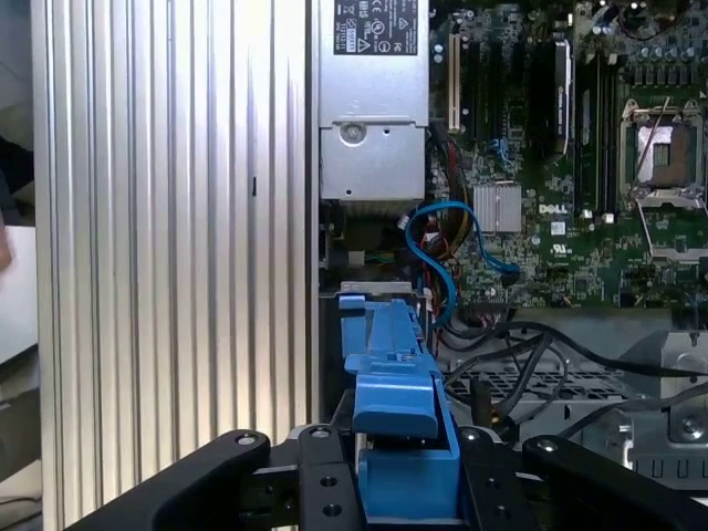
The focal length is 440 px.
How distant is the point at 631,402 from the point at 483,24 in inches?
13.34

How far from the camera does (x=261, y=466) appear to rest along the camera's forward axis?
108mm

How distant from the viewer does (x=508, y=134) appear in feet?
1.326

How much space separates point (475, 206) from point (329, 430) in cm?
32.4

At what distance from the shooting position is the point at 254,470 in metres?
0.106

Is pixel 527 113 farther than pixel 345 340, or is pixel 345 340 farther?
pixel 527 113

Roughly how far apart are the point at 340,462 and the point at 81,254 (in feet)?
1.376

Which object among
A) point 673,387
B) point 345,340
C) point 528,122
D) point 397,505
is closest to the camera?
point 397,505

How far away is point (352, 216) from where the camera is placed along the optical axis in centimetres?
37.0

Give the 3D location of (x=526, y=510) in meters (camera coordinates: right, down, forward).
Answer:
(0.033, 0.045, 0.082)

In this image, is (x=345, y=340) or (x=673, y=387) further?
(x=673, y=387)

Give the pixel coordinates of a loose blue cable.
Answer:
(475, 228)

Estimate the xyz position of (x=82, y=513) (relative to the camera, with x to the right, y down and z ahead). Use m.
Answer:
(-0.267, 0.239, 0.427)

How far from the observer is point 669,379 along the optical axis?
1.085ft

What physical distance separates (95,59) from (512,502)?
0.506 metres

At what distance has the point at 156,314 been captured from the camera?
42.5 cm

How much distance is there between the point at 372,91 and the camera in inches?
10.17

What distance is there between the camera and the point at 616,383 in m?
0.381
